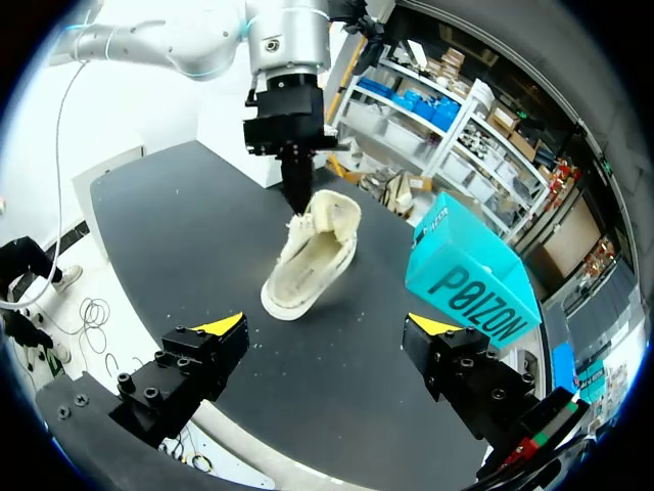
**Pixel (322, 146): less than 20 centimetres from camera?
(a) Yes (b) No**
(b)

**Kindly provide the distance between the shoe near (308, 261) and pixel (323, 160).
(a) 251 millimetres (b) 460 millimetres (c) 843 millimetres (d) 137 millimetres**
(b)

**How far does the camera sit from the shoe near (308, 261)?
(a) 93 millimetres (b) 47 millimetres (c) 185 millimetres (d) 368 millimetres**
(d)

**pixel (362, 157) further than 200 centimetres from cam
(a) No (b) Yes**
(b)

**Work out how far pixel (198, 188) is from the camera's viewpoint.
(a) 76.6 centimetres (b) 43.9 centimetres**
(b)

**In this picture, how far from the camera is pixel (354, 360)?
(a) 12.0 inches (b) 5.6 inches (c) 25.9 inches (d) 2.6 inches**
(a)

